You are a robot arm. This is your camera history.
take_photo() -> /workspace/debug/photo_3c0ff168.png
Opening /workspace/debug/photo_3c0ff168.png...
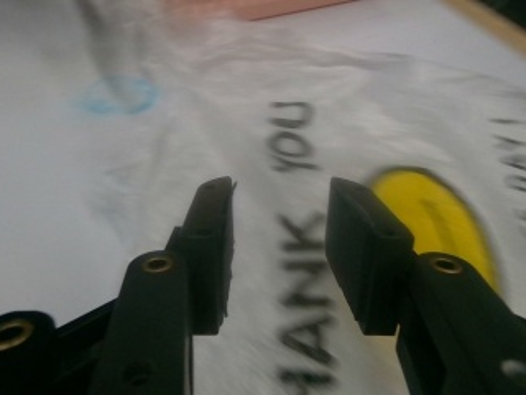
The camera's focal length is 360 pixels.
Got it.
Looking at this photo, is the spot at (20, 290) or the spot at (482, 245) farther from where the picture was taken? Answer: The spot at (482, 245)
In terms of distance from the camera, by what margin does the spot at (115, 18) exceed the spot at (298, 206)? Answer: 10.0 centimetres
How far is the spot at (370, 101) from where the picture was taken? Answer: 30.7 centimetres
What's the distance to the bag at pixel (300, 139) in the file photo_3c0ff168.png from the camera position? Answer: 26.9 centimetres
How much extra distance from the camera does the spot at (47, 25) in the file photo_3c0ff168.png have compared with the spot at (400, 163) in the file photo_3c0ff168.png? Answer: 4.6 centimetres
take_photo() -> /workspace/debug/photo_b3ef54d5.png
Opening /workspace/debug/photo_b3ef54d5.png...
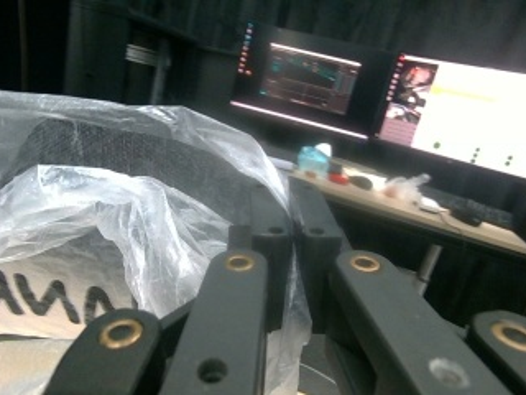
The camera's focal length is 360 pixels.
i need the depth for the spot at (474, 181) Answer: 156.0 centimetres
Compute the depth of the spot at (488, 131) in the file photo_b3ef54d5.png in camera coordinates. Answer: 126.5 centimetres
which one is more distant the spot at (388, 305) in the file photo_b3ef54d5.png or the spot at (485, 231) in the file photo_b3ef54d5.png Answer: The spot at (485, 231) in the file photo_b3ef54d5.png
